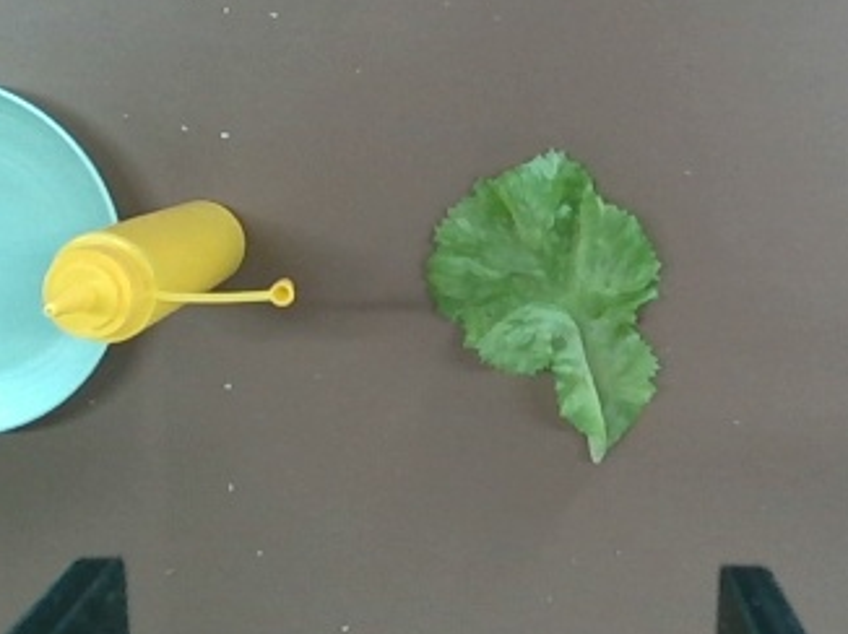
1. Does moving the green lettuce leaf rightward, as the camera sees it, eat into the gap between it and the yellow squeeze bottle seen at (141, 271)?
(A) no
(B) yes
A
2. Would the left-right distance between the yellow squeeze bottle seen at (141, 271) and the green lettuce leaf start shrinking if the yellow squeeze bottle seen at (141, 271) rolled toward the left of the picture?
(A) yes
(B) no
B
